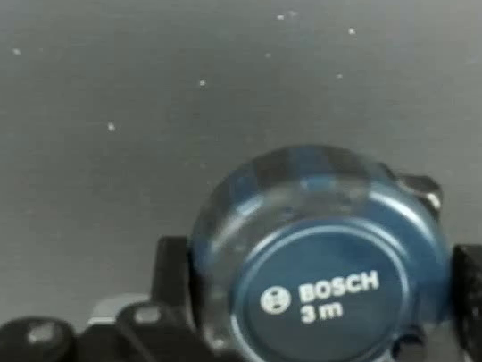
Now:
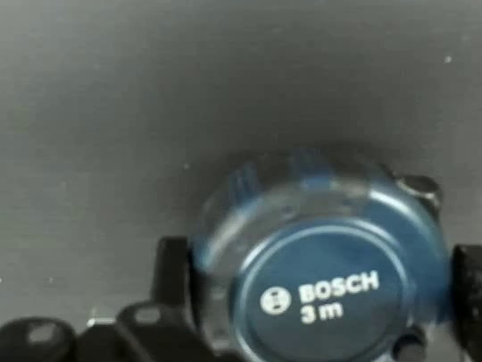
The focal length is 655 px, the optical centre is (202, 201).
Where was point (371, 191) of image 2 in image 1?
moved
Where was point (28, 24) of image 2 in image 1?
out of view
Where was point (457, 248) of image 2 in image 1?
on the gripper
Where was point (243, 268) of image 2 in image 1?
moved
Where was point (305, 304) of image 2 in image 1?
moved
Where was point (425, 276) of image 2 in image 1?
moved
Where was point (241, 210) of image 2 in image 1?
moved
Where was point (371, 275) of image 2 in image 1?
moved
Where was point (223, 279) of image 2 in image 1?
moved
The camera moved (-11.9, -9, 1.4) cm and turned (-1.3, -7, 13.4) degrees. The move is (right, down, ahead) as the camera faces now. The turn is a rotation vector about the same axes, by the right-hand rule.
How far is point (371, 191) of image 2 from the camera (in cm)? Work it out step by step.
Match in image 1: it moved, so can't triangulate
Estimated depth: about 13.6 cm
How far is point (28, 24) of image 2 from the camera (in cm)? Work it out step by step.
Match in image 1: out of view, so can't triangulate
Estimated depth: about 16.4 cm
